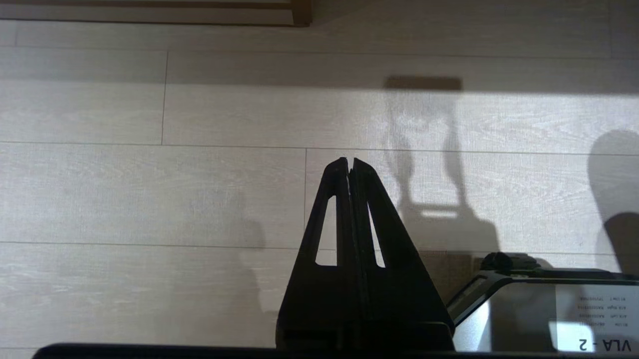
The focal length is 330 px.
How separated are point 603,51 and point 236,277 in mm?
857

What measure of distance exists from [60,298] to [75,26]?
544 mm

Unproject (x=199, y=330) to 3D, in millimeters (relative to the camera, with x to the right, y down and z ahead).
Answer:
(-229, 283, 612)

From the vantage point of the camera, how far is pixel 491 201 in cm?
63.2

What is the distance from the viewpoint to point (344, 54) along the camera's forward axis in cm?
65.3

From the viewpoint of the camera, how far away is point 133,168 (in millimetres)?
636

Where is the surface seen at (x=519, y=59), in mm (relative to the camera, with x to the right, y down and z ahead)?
(402, -246, 651)

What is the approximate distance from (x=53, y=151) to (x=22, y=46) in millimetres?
225

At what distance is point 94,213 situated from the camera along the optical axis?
0.63 metres

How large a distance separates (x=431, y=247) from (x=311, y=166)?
280 mm

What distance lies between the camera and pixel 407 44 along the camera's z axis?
65.4cm

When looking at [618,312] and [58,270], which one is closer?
[618,312]

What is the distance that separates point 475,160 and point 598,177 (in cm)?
24.7

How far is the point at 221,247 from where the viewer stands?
2.048 ft

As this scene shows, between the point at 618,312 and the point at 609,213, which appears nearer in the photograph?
the point at 618,312

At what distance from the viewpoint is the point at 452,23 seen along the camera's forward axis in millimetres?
657

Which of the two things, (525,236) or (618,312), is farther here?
(525,236)

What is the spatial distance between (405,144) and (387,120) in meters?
0.06

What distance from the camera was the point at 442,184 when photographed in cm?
63.4

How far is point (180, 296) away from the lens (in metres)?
0.62

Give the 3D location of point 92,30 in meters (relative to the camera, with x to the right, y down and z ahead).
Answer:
(-0.466, -0.308, 0.656)
